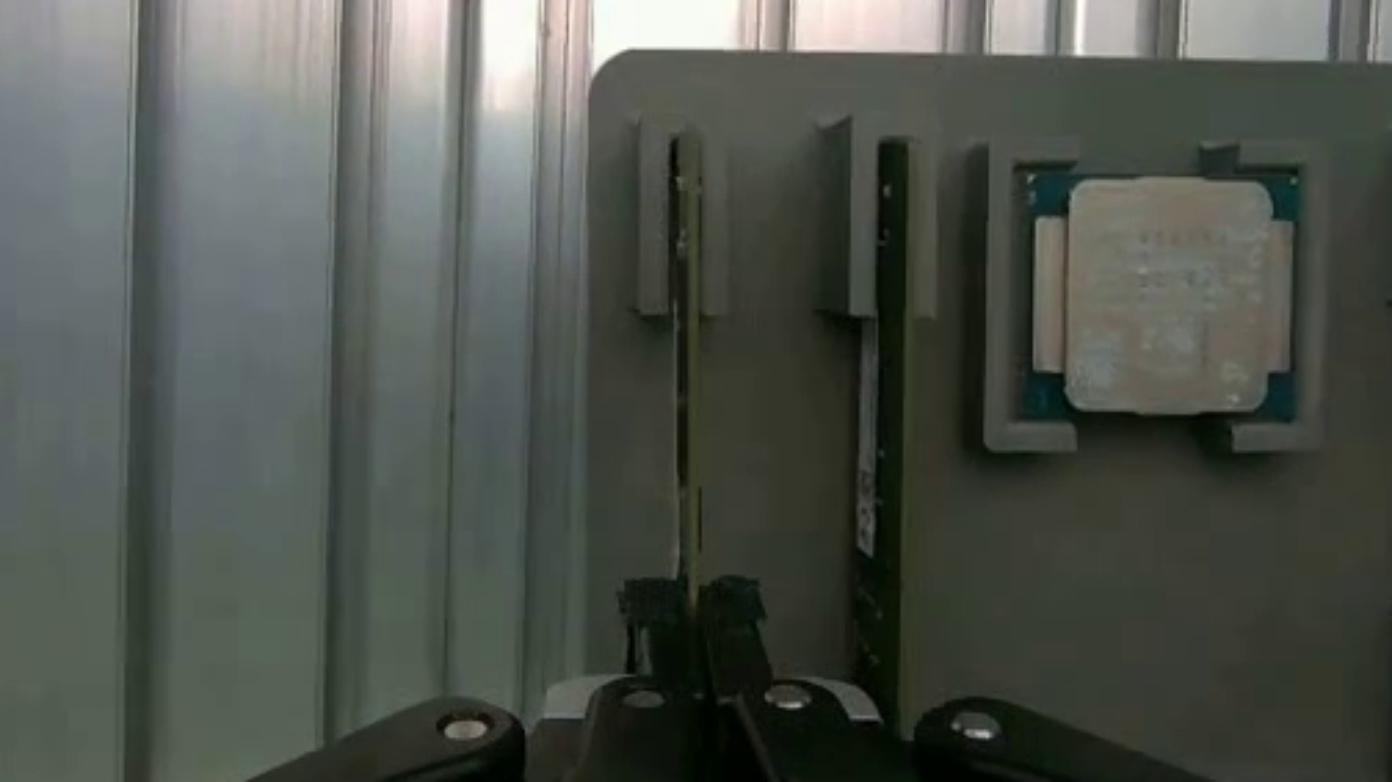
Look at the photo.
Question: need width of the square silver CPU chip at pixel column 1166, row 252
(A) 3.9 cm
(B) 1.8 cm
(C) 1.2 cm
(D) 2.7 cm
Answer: A

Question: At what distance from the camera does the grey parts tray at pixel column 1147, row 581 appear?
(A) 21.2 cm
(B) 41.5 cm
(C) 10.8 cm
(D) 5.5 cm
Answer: A

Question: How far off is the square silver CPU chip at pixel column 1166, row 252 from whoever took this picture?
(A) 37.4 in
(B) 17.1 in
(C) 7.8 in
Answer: C

